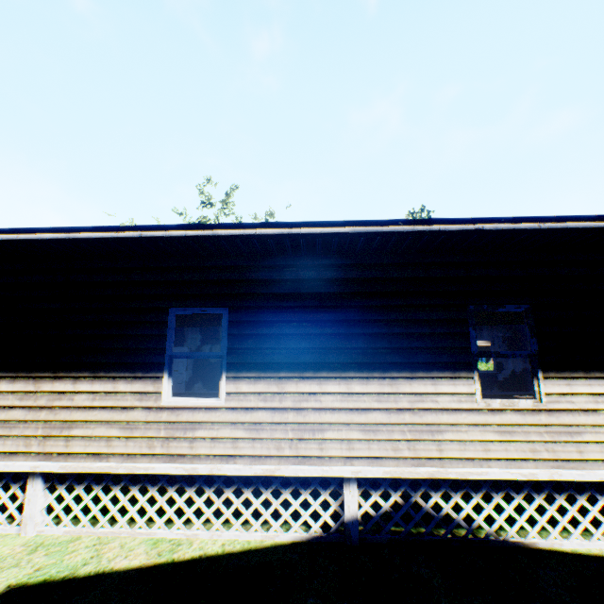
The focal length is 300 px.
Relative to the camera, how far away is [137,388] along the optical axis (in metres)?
5.00

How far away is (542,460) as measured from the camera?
14.8 feet

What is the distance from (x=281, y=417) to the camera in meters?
4.80

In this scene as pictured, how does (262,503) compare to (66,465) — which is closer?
(66,465)

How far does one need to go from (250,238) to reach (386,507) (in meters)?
4.49

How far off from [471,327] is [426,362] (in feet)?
3.08

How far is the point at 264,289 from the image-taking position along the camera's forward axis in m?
5.19

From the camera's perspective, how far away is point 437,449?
4617 millimetres

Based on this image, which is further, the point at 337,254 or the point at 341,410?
the point at 337,254

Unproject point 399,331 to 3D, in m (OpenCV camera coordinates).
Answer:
(1.60, 0.49, 4.96)

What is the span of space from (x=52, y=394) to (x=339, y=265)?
528 centimetres

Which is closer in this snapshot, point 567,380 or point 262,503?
point 567,380

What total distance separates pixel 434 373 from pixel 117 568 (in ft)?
17.0

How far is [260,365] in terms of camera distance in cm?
496

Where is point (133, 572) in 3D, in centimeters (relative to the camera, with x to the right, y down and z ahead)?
(-217, 348, 389)

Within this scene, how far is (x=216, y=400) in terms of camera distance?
494 centimetres

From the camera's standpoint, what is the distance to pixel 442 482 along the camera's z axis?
15.2ft

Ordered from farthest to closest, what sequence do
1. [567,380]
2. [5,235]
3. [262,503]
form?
1. [262,503]
2. [567,380]
3. [5,235]

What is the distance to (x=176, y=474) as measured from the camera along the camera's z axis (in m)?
4.79

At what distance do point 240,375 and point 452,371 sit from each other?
11.2 feet

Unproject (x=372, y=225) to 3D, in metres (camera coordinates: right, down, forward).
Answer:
(0.93, -1.01, 3.98)

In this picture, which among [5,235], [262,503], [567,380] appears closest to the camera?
[5,235]

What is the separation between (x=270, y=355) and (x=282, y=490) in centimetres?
208
